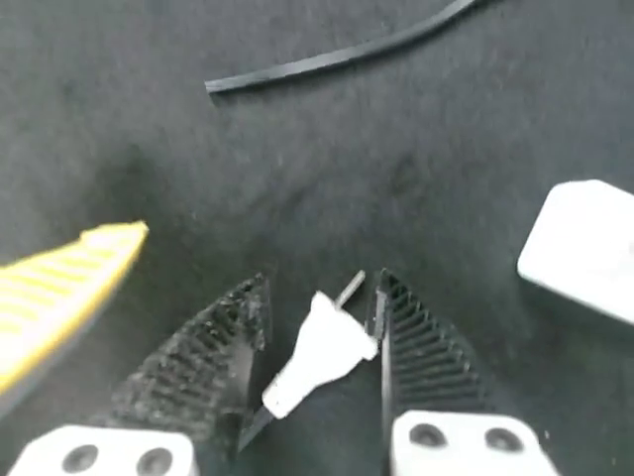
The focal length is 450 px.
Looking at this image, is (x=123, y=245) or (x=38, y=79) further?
(x=38, y=79)

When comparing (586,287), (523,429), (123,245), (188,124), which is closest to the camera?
(523,429)

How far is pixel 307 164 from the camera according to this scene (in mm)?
143

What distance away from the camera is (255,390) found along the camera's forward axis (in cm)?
14.8

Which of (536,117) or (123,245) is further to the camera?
(536,117)

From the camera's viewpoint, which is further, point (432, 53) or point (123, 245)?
point (432, 53)

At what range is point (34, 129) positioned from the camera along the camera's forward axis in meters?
0.150

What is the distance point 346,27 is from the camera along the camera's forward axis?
0.140 m

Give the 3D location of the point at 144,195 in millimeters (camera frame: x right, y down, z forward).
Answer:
(-55, -12, 148)

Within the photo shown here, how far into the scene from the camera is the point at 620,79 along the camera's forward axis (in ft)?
0.439

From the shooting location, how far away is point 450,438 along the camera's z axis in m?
0.074

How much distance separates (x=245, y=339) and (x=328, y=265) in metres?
0.044

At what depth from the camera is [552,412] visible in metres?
0.141

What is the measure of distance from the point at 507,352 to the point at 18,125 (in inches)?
6.89

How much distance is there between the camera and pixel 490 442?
0.246ft

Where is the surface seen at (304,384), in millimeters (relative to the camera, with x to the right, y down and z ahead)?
(-2, 48, 140)

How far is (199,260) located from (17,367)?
7.3 centimetres

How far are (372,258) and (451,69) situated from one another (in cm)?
6.2

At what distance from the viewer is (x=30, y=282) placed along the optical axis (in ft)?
0.295

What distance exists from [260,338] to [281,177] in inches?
2.03

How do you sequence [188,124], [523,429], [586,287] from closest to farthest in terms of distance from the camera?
[523,429] → [586,287] → [188,124]

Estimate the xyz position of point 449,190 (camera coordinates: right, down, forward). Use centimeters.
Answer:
(4.3, -1.2, 14.0)

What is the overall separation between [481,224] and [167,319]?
10.5 cm
